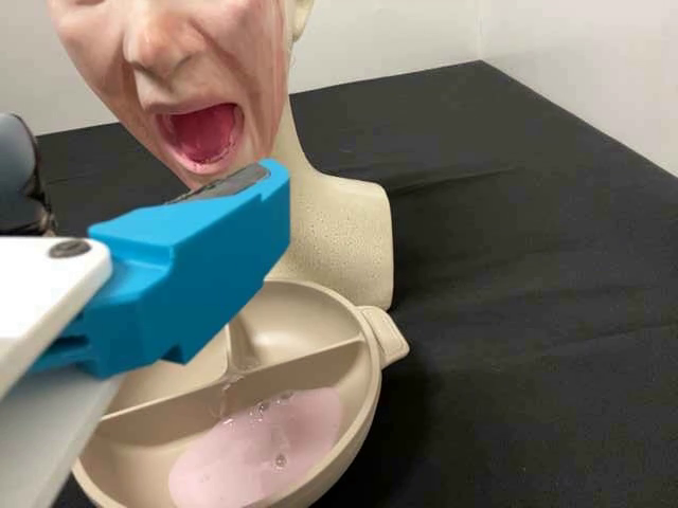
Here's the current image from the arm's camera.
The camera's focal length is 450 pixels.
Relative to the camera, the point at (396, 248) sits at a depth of 0.42 metres.
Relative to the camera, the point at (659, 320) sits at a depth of 0.30 metres.
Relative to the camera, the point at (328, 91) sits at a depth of 0.92 metres.
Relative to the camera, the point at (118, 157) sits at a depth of 0.79 metres.
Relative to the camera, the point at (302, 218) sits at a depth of 0.35 metres.
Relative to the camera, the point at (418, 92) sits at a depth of 0.81 metres.
